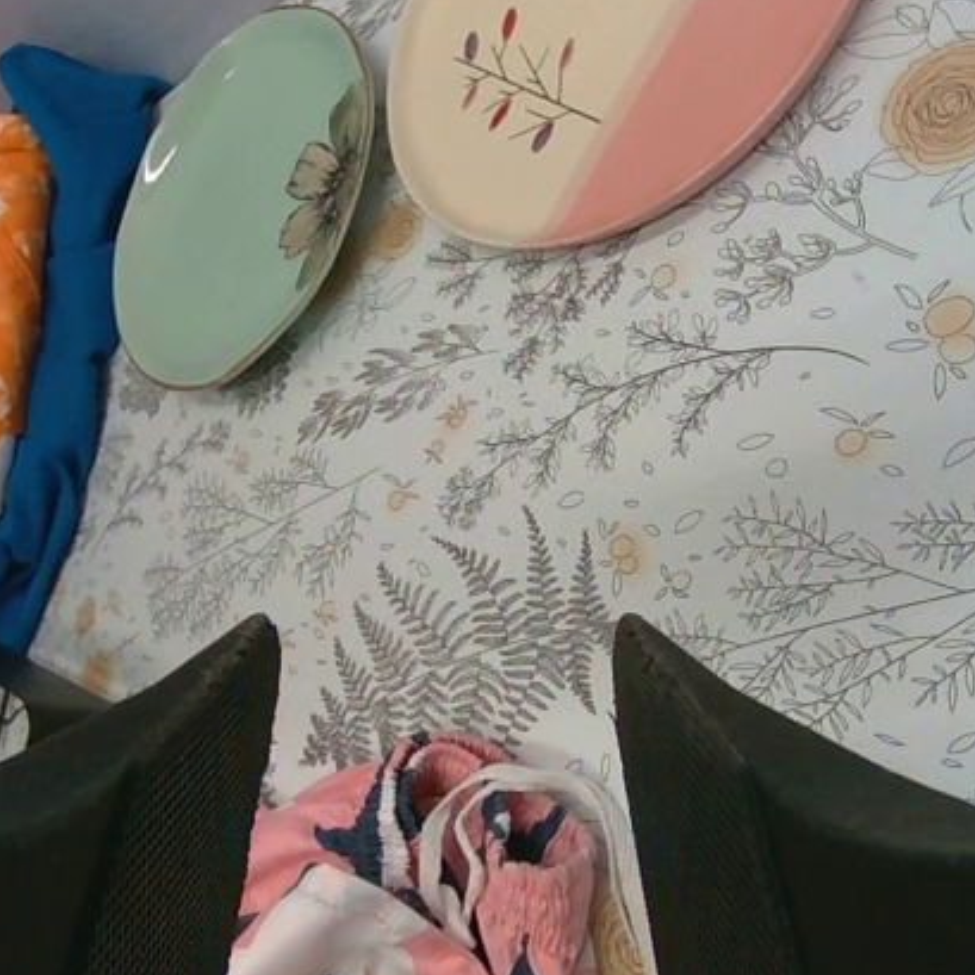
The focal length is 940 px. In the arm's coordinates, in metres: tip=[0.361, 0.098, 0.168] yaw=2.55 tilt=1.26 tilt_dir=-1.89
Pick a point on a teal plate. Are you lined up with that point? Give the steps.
Teal plate: at (246, 189)
Spot straight below the gripper: (802, 704)
Offset right in the picture ≈ -0.249 m
Offset up in the picture ≈ 0.270 m
Picture right, in the arm's axes = (cos(yaw), sin(yaw)) = (cos(2.55), sin(2.55)) = (-0.830, 0.558)
Picture up, in the arm's axes = (-sin(yaw), cos(yaw)) = (-0.558, -0.830)
Move = offset right · picture right + offset up · picture up = -0.249 · (-0.830, 0.558) + 0.270 · (-0.558, -0.830) = (0.056, -0.363) m
Goal = tip + move = (0.361, 0.098) + (0.056, -0.363) = (0.417, -0.265) m
Length of the move = √(0.056² + (-0.363)²) = 0.367 m
Lined up (within 0.02 m)? 0.367 ≥ 0.02, so no
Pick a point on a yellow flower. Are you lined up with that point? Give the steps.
Yellow flower: at (961, 98)
Spot straight below the gripper: (802, 704)
Offset right in the picture ≈ 0.067 m
Offset up in the picture ≈ 0.166 m
Picture right, in the arm's axes = (cos(yaw), sin(yaw)) = (cos(2.55), sin(2.55)) = (-0.830, 0.558)
Picture up, in the arm's axes = (-sin(yaw), cos(yaw)) = (-0.558, -0.830)
Move = offset right · picture right + offset up · picture up = 0.067 · (-0.830, 0.558) + 0.166 · (-0.558, -0.830) = (-0.148, -0.100) m
Goal = tip + move = (0.361, 0.098) + (-0.148, -0.100) = (0.213, -0.002) m
Length of the move = √((-0.148)² + (-0.100)²) = 0.179 m
Lined up (within 0.02 m)? 0.179 ≥ 0.02, so no
